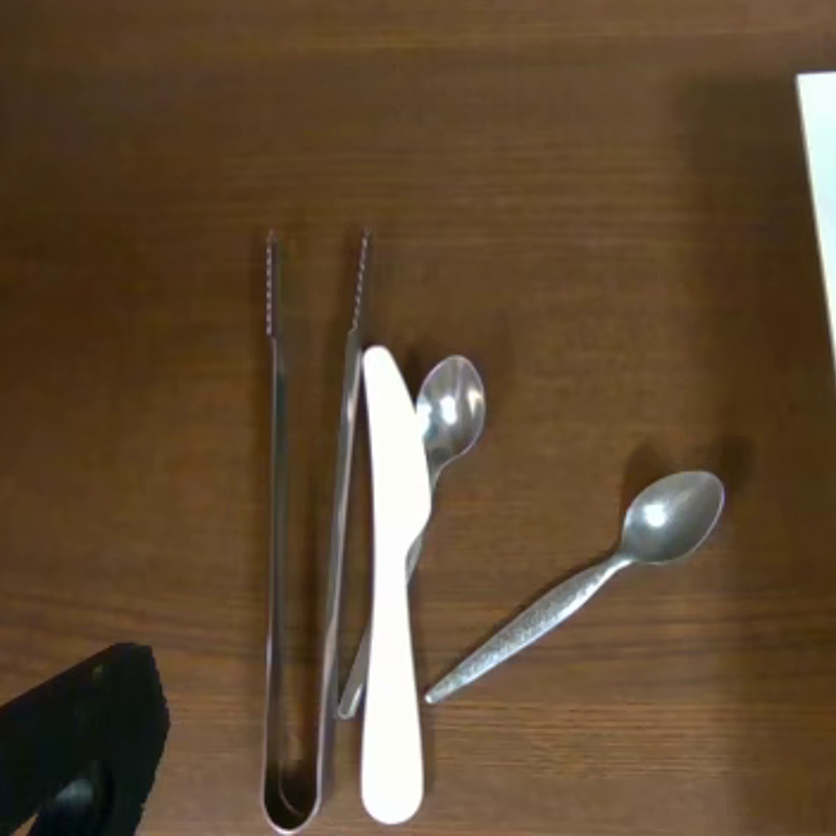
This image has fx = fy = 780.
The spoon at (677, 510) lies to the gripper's right.
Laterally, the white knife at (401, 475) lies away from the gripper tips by 5.1cm left.
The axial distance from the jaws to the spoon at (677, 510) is 16.4cm.
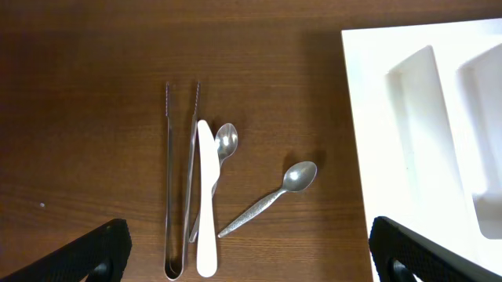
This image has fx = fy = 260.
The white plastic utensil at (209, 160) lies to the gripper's left.
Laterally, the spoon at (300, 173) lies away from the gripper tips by 5.4cm right.
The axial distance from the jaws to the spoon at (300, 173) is 16.4cm.
